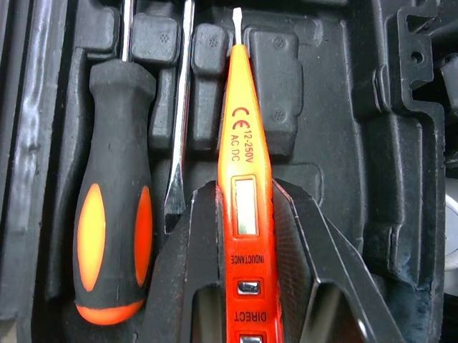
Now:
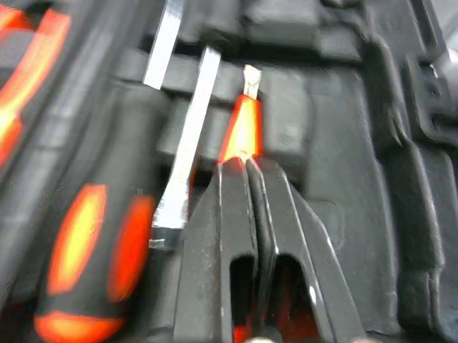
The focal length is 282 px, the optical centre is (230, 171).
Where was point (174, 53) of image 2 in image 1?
[137, 8]
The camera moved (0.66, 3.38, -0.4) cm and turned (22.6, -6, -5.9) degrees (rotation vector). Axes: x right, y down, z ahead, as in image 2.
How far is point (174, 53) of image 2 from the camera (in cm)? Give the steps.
Same point in image 1: (137, 8)
Lens distortion: small
Without the rotation = (137, 8) rotated by (-22.6, 6, 5.9) degrees = (188, 131)
Shift in y = 131 - 53 = 78 px
Pixels from centre = 131 - 171 = -40 px
Depth = (focal length * move down - pixels from centre * move ahead) / shift = (282 * 3.38 - (-40) * (-0.4)) / 78 = (953.16 - 16) / 78 = 937.16 / 78 = 12.0 cm
